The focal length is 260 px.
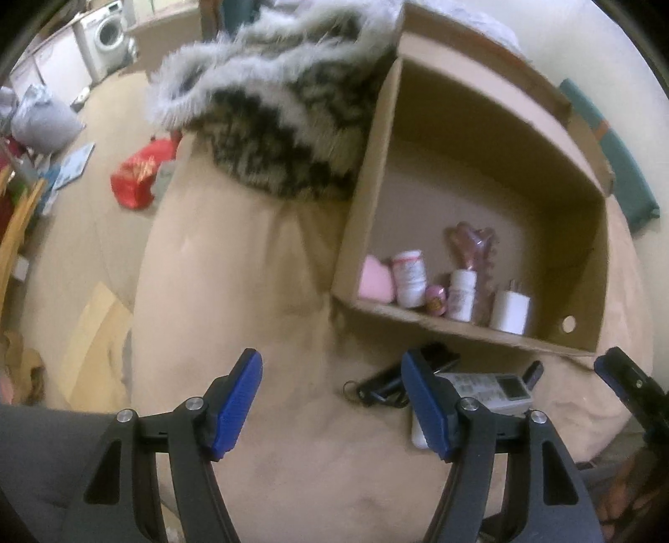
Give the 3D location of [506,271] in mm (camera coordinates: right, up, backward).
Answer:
(198, 14, -246)

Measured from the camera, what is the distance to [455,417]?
68 millimetres

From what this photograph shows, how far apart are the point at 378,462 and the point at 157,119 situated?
1.350ft

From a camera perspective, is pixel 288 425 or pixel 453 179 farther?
pixel 453 179

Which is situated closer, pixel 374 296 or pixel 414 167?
pixel 374 296

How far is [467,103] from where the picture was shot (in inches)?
5.95

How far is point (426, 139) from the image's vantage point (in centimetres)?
22.3

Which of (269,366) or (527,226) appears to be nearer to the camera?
(269,366)

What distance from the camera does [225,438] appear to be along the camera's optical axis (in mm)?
64

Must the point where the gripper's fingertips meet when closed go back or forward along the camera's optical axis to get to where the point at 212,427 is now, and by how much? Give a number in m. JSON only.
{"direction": "back", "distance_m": 0.067}

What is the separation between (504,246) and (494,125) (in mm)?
139

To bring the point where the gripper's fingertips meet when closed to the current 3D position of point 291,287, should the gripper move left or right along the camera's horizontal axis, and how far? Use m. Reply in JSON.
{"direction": "left", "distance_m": 0.034}

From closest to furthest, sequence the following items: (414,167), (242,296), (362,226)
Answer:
(362,226) → (242,296) → (414,167)

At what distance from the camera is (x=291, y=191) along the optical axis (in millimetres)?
240

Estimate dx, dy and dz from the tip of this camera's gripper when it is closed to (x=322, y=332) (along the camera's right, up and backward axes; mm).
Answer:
(-8, -5, -75)

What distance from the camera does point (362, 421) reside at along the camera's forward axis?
18.8cm

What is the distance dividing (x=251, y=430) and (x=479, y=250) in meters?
0.275

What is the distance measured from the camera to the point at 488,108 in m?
0.145

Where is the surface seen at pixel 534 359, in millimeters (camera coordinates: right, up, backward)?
(248, -92, -234)

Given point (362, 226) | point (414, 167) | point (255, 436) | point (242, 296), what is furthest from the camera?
point (414, 167)

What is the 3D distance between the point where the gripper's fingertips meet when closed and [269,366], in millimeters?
83

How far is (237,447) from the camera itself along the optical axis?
0.165m

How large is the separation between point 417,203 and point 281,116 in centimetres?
15.1

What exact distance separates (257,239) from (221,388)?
16.3 cm

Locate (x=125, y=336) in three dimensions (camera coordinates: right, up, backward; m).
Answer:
(-0.477, -0.121, -0.446)

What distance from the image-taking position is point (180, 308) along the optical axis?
0.635 feet

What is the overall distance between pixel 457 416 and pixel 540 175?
276mm
